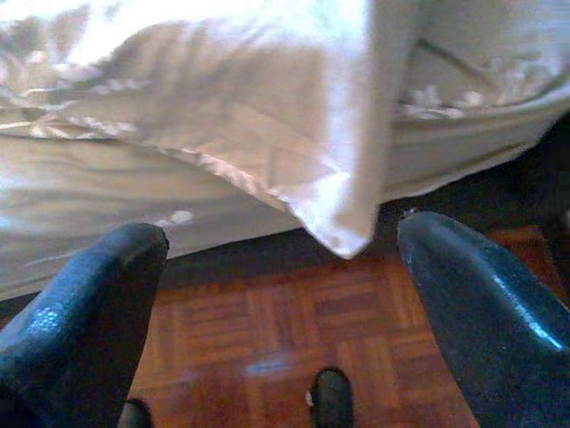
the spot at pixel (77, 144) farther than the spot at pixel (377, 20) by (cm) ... 13
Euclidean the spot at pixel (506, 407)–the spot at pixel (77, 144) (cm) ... 36
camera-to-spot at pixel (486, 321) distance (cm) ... 7
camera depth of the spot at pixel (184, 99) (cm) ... 24
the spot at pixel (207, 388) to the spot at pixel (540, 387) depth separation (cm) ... 62
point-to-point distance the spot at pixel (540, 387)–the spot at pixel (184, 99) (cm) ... 24
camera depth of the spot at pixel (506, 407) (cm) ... 6
